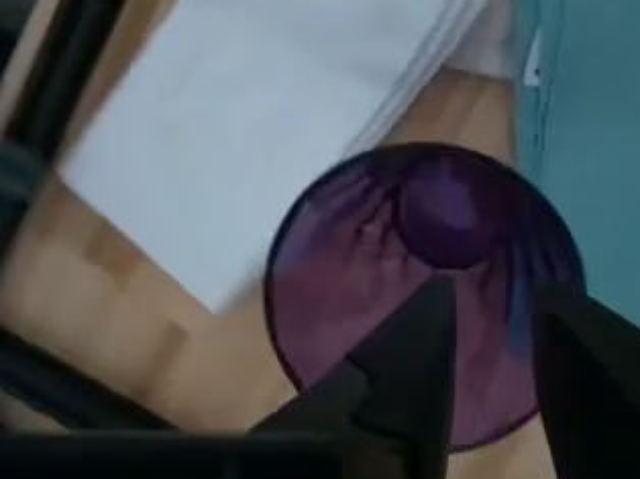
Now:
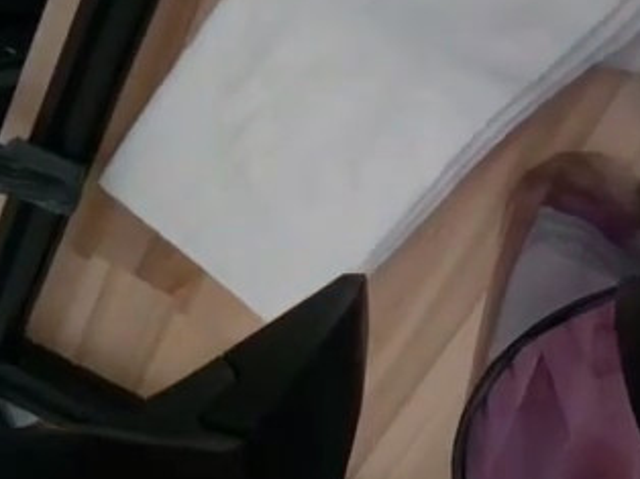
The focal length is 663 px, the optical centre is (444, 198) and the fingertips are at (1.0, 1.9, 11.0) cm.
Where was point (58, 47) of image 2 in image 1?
[30, 60]
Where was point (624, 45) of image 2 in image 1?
[459, 46]
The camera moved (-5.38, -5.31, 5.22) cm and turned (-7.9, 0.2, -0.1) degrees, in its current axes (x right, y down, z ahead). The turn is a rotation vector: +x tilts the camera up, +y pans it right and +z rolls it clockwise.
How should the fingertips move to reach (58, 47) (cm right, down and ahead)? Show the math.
Match in image 1: (30, 60)
Lens distortion: small
Corrected for the turn = (30, 60) rotated by (7.9, -0.2, 0.1) degrees = (11, -40)
Shift in y = -40 − 47 = -87 px
Pixels from centre = -40 − 198 = -238 px
Depth = (focal length × move down − pixels from centre × move ahead) ÷ shift = (663 × (-5.31) − (-238) × 5.22) ÷ (-87) = (-3520.53 − (-1242.36)) ÷ (-87) = -2278.17 ÷ (-87) = 26.2 cm
Right of the camera ≈ -15.5 cm
Down from the camera ≈ -6.0 cm
Offset = (right, down, depth) − fingertips = (-15.5, -6.0, 26.2) − (1.0, 1.9, 11.0) = (-16.5, -7.9, 15.2) cm
Between the fingers? no
